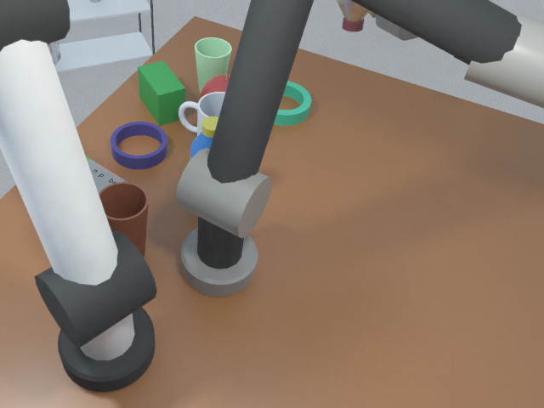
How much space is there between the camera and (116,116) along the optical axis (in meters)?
0.961

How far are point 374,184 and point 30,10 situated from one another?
636mm

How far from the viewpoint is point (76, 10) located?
239.6 cm

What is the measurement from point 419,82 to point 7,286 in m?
2.400

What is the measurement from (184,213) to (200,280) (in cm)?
14.6

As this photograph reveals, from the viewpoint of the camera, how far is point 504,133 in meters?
1.053

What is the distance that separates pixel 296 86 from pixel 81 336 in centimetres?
66.0

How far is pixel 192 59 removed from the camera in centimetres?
110.5

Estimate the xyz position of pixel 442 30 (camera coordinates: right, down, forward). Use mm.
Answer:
(166, -170, 555)

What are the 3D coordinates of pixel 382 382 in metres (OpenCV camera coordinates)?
(0.133, 0.218, 0.687)

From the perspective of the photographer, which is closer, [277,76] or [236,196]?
[277,76]

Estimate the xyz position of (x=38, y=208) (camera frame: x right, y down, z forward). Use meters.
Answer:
(-0.205, 0.004, 0.479)

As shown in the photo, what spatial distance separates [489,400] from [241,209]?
382 millimetres

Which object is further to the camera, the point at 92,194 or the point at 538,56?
the point at 538,56

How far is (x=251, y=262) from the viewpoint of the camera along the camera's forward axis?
74.1cm

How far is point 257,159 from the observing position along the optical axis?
626mm

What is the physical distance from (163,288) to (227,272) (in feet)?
0.297

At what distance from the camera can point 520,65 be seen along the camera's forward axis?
1.844ft

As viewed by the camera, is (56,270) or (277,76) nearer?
(56,270)

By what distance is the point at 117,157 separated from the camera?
87.5 centimetres

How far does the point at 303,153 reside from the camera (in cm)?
95.3
